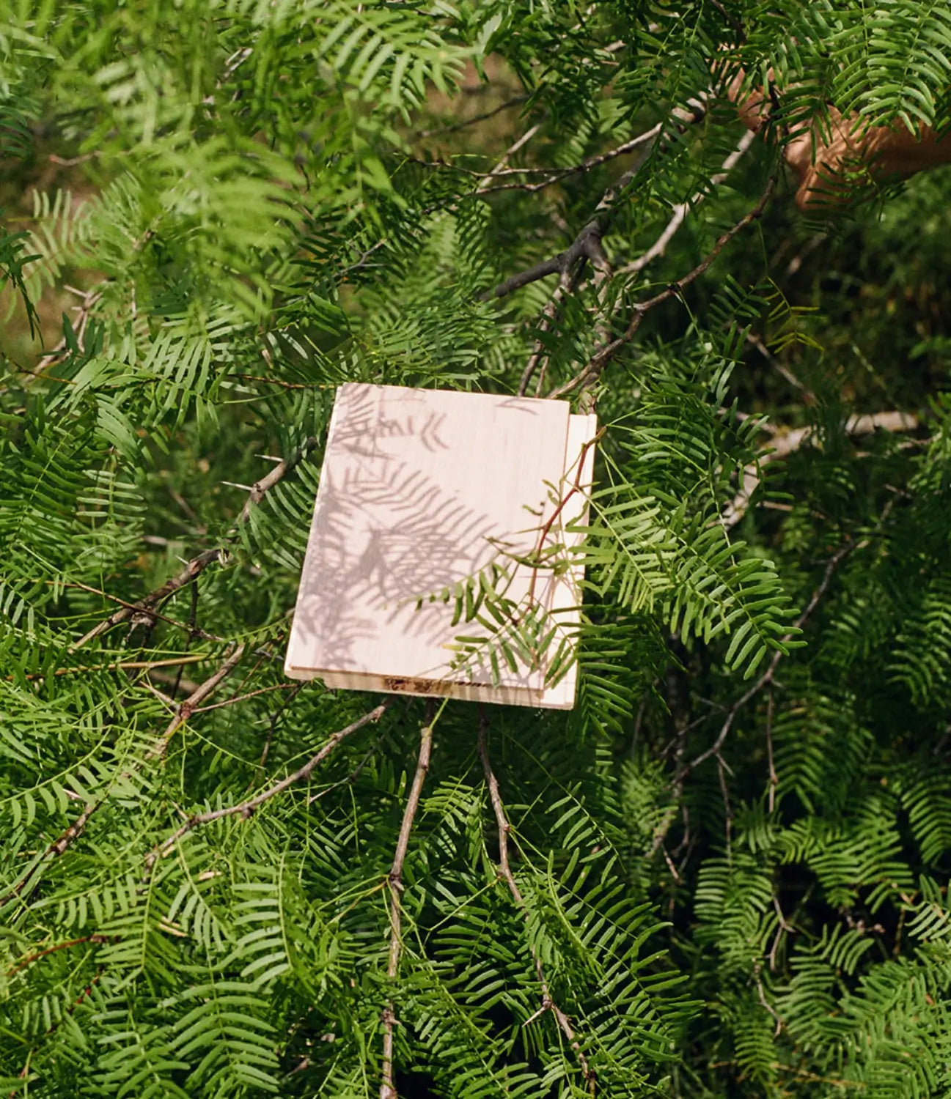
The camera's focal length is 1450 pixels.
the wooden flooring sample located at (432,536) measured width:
148 millimeters
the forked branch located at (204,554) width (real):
8 millimeters
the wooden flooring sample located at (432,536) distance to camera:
751 millimeters
